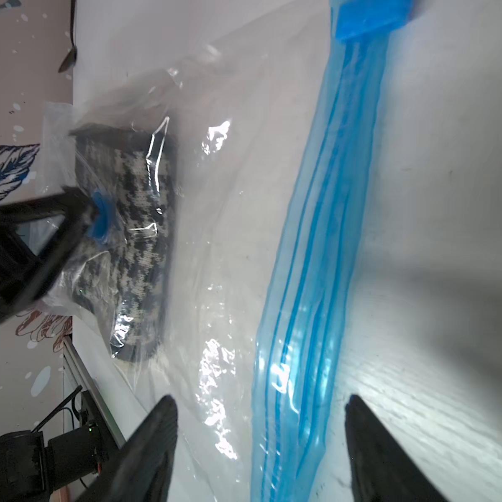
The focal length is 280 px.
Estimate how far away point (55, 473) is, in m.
0.364
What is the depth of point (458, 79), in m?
0.100
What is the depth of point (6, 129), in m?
0.545
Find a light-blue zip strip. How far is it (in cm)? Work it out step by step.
Location: (279, 471)
Opposite edges: (280, 241), (356, 256)
Size in pixels = √((356 − 280)² + (256 − 241)²) = 77 px
True size ≈ 4.1 cm
Depth = focal length × true size ÷ size in pixels = 280 × 4.1 ÷ 77 = 14.9 cm
